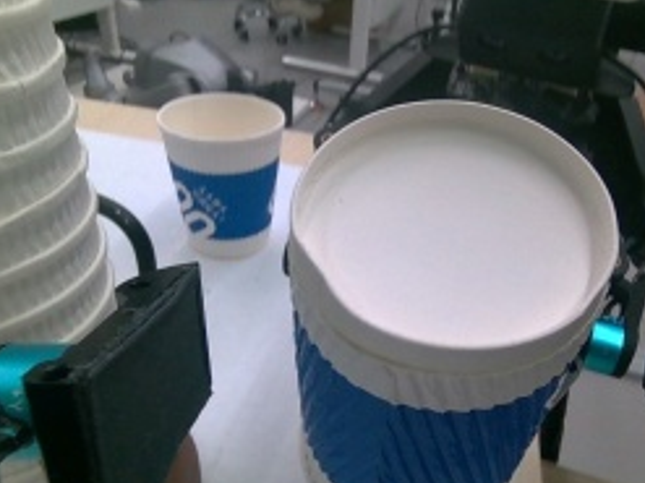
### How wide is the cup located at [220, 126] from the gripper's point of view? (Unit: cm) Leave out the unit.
6.3

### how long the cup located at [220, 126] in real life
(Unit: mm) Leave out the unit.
113

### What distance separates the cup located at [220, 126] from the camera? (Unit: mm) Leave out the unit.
394

